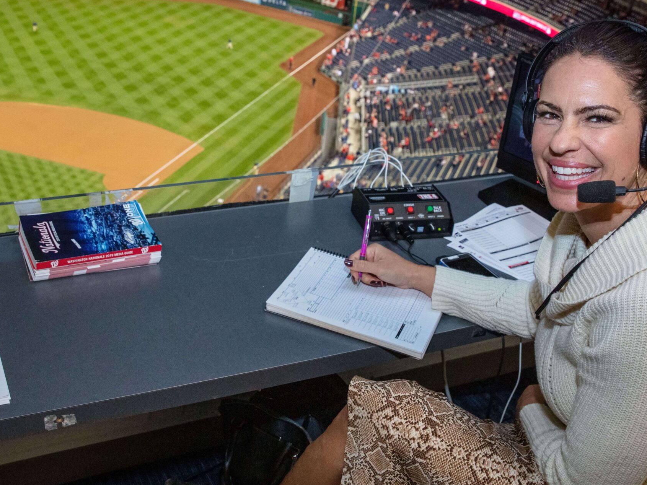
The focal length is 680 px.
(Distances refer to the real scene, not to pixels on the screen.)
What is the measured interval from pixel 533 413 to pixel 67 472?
1306 mm

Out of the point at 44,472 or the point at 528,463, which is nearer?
the point at 528,463

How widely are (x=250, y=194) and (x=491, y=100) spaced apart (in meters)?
9.56

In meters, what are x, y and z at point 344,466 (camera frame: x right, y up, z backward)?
(0.04, -0.42, -1.29)

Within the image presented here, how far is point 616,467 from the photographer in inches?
43.1

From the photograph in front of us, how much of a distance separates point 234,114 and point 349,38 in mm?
4132

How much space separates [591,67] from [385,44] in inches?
516

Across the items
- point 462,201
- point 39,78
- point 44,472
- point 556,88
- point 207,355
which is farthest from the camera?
point 39,78

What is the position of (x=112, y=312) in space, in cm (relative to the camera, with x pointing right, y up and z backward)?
(-48, -16, -153)

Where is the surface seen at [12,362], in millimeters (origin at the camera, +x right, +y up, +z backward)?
(-620, -239, -1336)

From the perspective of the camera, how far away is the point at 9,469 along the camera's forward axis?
6.05 ft

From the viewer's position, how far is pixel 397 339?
152cm

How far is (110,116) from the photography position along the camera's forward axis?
1131cm

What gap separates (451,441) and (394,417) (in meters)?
0.11

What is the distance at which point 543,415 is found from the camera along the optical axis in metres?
1.36

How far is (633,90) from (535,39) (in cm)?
1306

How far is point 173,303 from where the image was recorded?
5.20 ft

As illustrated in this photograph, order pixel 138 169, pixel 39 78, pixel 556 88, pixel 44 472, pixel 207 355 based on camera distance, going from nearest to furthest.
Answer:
pixel 556 88, pixel 207 355, pixel 44 472, pixel 138 169, pixel 39 78

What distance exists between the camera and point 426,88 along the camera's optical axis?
38.0 feet

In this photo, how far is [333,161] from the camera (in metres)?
10.4

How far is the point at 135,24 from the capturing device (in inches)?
577

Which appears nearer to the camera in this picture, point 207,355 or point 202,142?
point 207,355

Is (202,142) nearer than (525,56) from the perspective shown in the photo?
No
